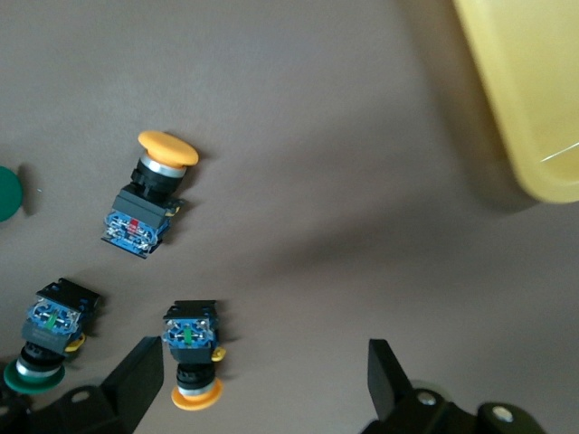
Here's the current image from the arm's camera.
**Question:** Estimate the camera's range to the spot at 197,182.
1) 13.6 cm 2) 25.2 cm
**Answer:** 2

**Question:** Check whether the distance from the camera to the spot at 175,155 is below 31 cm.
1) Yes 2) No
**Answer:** 1

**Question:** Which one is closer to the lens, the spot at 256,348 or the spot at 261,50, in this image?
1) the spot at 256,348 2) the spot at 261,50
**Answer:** 2

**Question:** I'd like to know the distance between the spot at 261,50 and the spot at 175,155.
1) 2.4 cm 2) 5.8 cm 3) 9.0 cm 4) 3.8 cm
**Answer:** 3

